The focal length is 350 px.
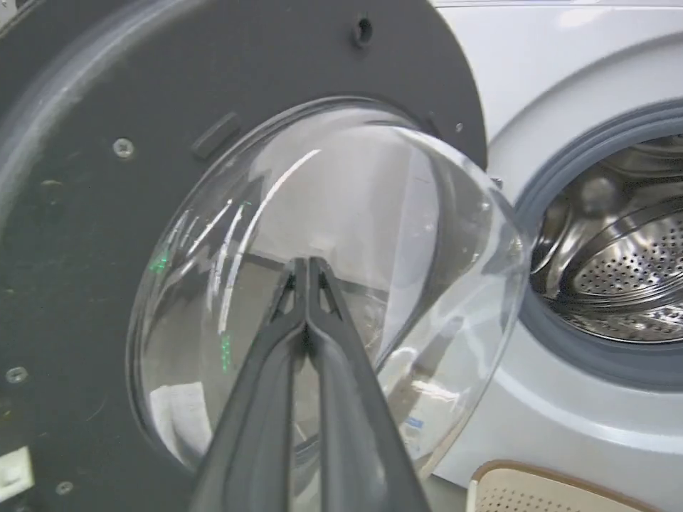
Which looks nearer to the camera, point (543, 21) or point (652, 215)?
point (543, 21)

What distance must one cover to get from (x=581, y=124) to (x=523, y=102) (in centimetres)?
6.7

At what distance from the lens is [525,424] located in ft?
1.711

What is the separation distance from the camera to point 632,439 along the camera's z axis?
1.538 feet

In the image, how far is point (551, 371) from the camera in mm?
494

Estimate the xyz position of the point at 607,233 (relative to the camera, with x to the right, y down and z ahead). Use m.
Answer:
(0.536, -0.045, 0.725)

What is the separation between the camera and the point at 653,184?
0.660 m

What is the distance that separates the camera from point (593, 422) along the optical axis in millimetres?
490

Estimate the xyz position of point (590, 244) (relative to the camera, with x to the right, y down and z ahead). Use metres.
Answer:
(0.516, -0.023, 0.747)

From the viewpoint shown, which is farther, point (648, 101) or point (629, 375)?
point (629, 375)

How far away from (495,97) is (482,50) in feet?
0.172

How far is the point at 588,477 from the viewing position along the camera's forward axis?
50.9 cm

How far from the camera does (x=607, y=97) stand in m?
0.366

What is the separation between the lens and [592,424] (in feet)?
1.604

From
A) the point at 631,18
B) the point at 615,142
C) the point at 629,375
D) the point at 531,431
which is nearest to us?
the point at 631,18

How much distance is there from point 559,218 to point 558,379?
0.381 meters

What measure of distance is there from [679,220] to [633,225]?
0.224ft
